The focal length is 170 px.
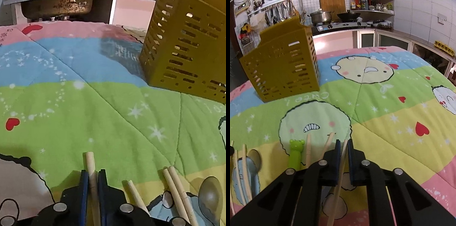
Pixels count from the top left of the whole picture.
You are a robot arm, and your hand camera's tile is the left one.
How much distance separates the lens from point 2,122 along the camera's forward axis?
0.449ft

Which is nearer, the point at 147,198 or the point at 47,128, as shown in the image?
the point at 147,198

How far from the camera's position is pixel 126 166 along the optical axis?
0.444 ft

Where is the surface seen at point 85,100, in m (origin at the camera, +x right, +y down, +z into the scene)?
(-0.028, -0.013, 0.173)

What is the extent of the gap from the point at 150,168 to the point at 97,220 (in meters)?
0.06

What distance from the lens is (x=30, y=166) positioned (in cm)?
11.8

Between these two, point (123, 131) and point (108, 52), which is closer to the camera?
point (123, 131)

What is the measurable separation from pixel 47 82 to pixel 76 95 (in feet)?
0.13

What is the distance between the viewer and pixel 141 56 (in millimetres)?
257

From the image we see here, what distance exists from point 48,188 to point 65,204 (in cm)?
4.9

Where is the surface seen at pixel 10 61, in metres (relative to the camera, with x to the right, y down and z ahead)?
(-0.139, -0.077, 0.197)

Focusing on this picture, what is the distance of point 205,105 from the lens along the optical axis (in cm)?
21.7

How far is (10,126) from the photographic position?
13.6 centimetres

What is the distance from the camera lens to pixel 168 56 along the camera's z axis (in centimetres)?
18.9

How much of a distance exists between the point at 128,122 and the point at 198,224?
0.12m

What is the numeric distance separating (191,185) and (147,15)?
1.30 meters

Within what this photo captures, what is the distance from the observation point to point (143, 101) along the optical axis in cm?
19.1

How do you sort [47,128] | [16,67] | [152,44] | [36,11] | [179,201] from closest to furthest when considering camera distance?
[179,201] < [47,128] < [16,67] < [152,44] < [36,11]

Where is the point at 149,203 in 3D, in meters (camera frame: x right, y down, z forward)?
(0.031, 0.070, 0.118)

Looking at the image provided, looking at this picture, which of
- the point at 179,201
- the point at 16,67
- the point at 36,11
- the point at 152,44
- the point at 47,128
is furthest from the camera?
the point at 36,11

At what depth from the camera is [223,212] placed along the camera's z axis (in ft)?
0.39

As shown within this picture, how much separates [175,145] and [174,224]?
0.356 feet

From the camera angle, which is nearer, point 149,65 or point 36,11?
point 149,65
